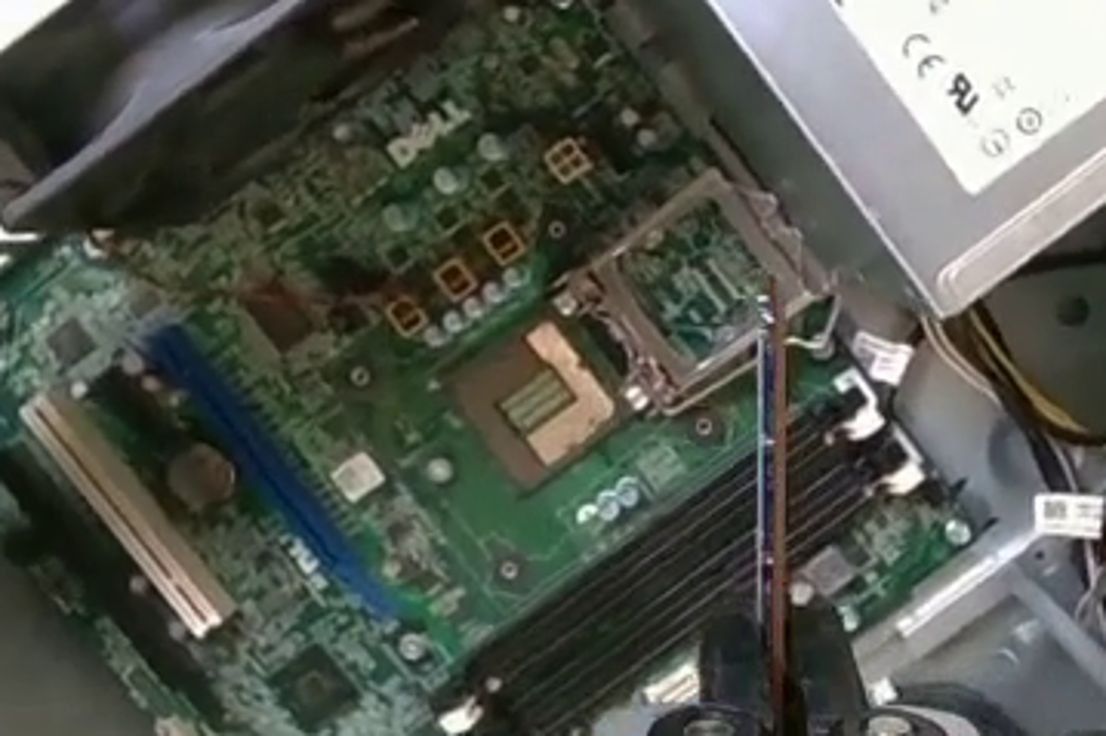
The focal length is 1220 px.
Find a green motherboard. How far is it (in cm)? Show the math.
Location: (414, 383)
Edge pixels: (77, 621), (689, 124)
Size in the image = sqrt((689 - 77)^2 + (621 - 124)^2) = 788 px
True size ≈ 24.2 cm
Distance = focal length * true size / size in the image = 1220 * 24.2 / 788 = 37.5 cm
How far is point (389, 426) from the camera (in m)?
0.371
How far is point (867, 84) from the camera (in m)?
0.225
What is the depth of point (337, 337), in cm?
36.8
